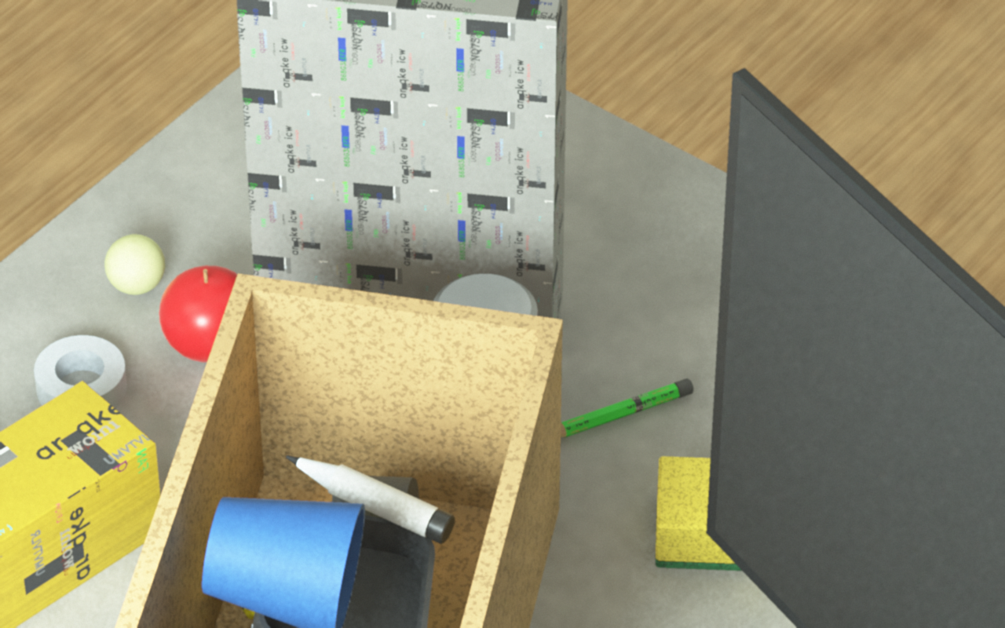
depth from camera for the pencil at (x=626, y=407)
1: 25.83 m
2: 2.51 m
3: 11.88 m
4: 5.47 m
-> 2: 2.51 m
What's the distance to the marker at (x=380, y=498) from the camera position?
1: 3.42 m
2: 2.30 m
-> 2: 2.30 m
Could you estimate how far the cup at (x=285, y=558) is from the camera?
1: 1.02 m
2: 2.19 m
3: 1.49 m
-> 2: 2.19 m
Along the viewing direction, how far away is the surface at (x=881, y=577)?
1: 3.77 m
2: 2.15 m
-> 2: 2.15 m
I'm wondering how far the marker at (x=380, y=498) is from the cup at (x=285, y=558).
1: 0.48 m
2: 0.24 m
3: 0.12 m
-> 3: 0.12 m
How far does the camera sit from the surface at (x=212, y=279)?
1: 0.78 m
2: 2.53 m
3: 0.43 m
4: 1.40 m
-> 2: 2.53 m
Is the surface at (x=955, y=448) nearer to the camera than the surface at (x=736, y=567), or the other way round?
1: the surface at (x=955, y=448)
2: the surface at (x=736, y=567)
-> 1: the surface at (x=955, y=448)
